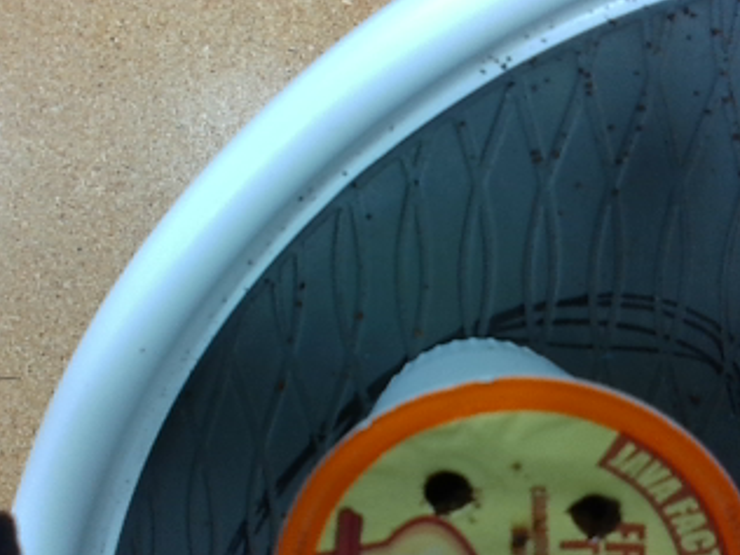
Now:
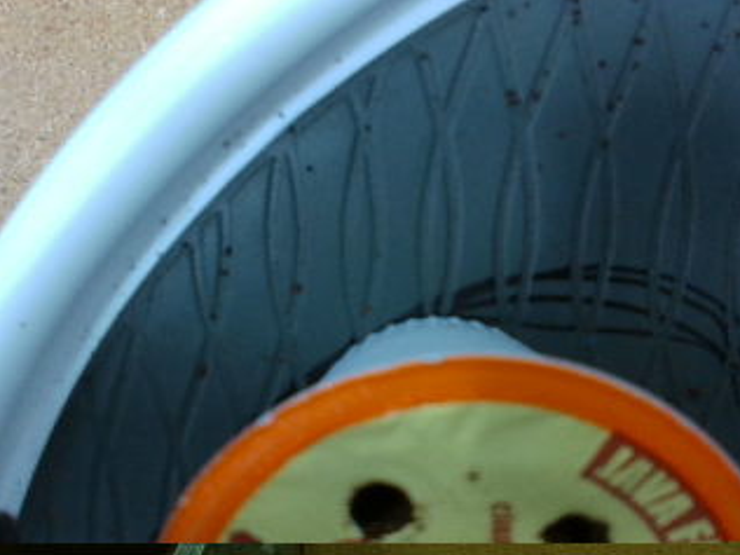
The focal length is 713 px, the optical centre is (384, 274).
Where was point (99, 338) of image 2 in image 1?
[196, 359]
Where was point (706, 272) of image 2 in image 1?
[702, 297]
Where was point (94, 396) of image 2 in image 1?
[192, 407]
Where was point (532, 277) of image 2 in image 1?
[556, 304]
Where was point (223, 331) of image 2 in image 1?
[298, 352]
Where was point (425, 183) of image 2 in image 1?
[464, 227]
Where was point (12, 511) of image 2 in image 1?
[123, 506]
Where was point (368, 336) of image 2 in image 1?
[419, 354]
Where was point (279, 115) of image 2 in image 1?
[343, 174]
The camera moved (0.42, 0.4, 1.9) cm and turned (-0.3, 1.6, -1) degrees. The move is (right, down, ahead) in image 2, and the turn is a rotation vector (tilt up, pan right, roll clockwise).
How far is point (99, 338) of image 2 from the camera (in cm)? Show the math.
Same point in image 1: (196, 359)
Lens distortion: small
Corrected for the turn = (196, 359) rotated by (0.3, -1.6, 1) degrees = (173, 352)
Parallax in x = 173 - 99 = 74 px
Pixels from centre = 173 - 384 = -211 px
Depth = (focal length × move right - pixels from centre × move ahead) / parallax = (713 × 0.42 - (-211) × 1.9) / 74 = (299.46 - (-400.9)) / 74 = 700.36 / 74 = 9.5 cm
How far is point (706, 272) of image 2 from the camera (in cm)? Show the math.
Same point in image 1: (702, 297)
Lens distortion: small
Corrected for the turn = (702, 297) rotated by (0.3, -1.6, 1) degrees = (678, 298)
Parallax in x = 678 - 706 = -28 px
Pixels from centre = 678 - 384 = 294 px
Depth = (focal length × move right - pixels from centre × move ahead) / parallax = (713 × 0.42 - 294 × 1.9) / (-28) = (299.46 - 558.6) / (-28) = -259.14 / (-28) = 9.3 cm
